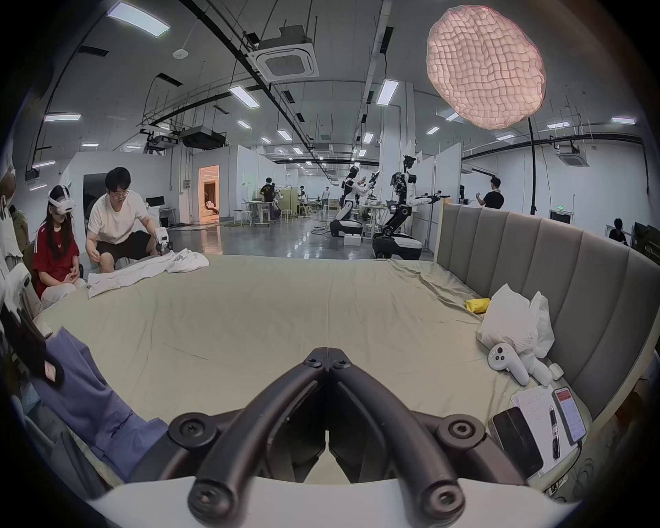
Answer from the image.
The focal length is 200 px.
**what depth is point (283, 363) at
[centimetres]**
~36.1 cm

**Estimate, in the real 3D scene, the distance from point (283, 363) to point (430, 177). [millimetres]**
~3719 mm

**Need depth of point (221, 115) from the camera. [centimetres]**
~492.1 cm

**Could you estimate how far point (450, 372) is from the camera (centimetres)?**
~32.2 cm

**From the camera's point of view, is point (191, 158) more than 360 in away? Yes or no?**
no

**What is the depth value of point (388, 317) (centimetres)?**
~53.6 cm

